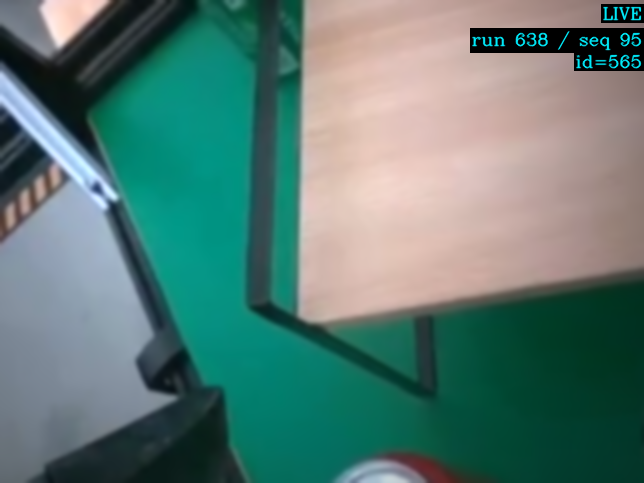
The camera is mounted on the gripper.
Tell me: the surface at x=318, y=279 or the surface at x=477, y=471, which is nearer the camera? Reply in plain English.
The surface at x=318, y=279 is closest.

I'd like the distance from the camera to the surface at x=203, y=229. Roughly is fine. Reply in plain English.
It's 54 centimeters away.

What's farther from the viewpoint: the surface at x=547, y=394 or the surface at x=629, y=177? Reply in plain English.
It's the surface at x=547, y=394.

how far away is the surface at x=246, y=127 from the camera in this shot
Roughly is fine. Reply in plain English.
About 56 centimeters from the camera.

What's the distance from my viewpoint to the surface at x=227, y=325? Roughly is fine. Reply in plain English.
It's about 50 centimeters away.

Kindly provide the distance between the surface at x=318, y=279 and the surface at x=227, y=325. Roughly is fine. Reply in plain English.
Close to 22 centimeters.

